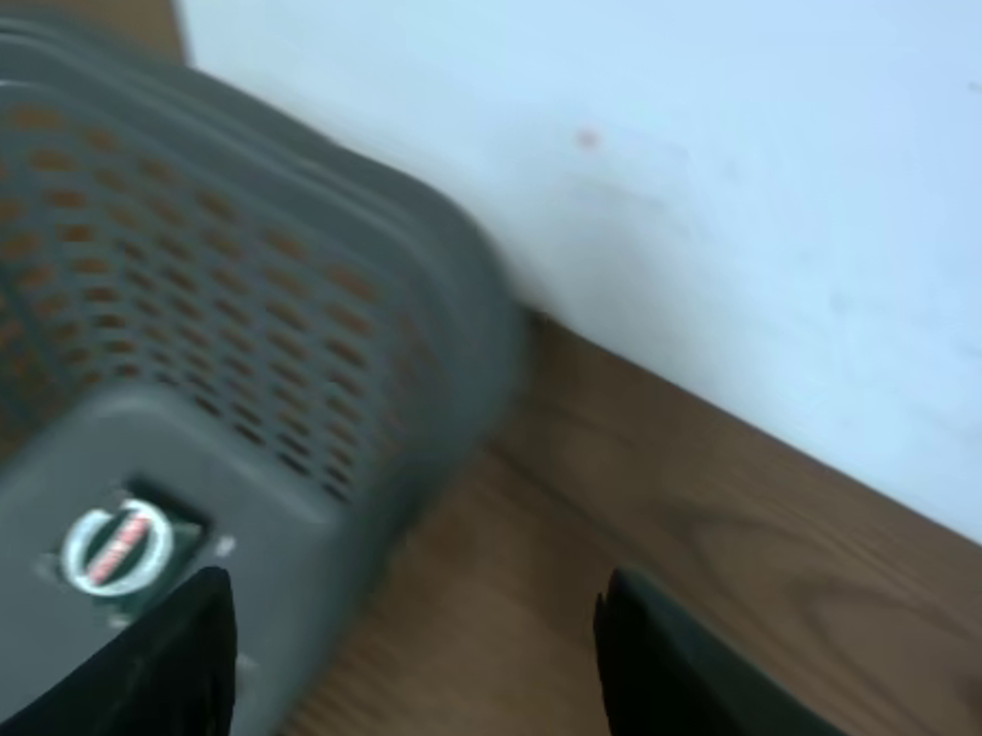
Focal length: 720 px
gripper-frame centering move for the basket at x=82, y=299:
0.190 metres to the left, then 0.078 metres down
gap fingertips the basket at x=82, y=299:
0.372 metres
